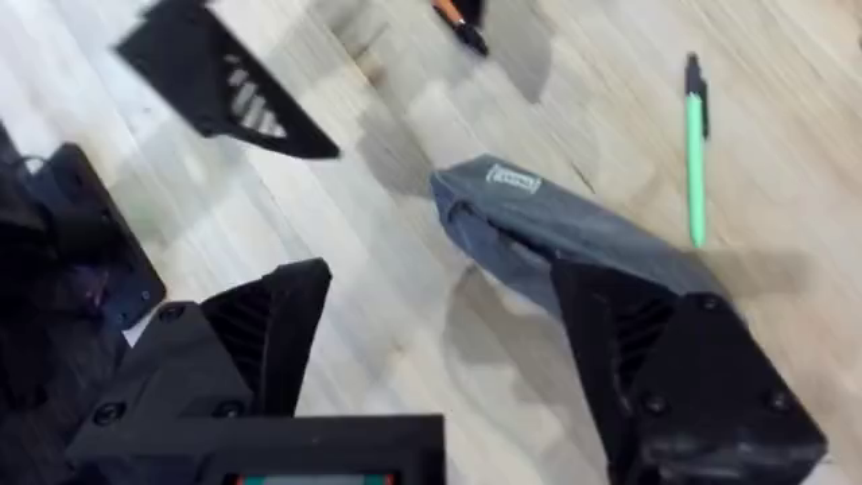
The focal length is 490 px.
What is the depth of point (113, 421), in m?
0.110
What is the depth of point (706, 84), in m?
0.363
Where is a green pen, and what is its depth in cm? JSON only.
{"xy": [695, 135], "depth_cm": 36.2}
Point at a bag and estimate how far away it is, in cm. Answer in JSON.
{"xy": [566, 236], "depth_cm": 30.3}
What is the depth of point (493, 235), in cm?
31.6
